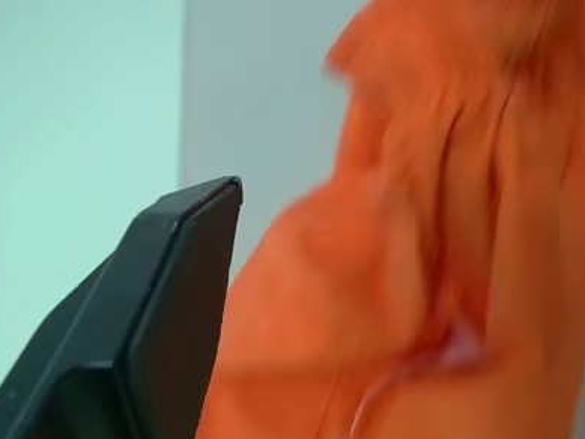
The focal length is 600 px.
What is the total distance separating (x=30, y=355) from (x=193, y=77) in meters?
0.395

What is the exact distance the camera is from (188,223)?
0.267 feet

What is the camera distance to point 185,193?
9.7 cm

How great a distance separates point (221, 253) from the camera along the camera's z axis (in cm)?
9.5

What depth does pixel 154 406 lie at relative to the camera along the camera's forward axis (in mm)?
69

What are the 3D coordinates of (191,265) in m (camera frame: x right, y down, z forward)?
(-0.013, 0.006, 0.079)

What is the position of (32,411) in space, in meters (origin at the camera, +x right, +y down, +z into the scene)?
(-0.024, 0.018, 0.061)

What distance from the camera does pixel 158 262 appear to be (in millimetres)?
74

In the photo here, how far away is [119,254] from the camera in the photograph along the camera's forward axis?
7.6 cm

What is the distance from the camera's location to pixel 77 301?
7.1cm

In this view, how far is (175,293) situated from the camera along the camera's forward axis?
0.074 m

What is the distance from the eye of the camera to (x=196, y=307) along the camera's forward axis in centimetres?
8.1

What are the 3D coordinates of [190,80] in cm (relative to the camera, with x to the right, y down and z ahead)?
(-7.5, -10.3, 44.1)
